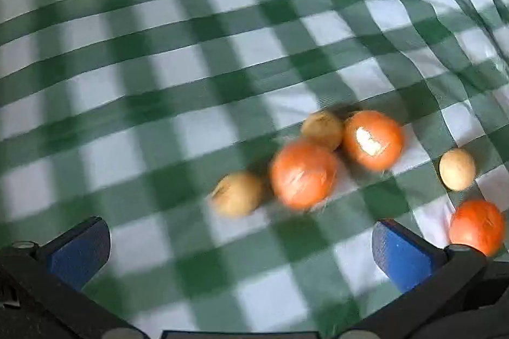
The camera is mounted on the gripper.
Query: If a robot asked for the rightmost of the small tan fruit at 238,193 and the orange at 476,223 picked the small tan fruit at 238,193, did it make a mistake? Answer in JSON.
Result: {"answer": "yes"}
Query: Rotate the picture so its right edge becomes the top. Is the small tan fruit at 238,193 now below or above the orange at 476,223? Answer in JSON.
Result: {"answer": "below"}
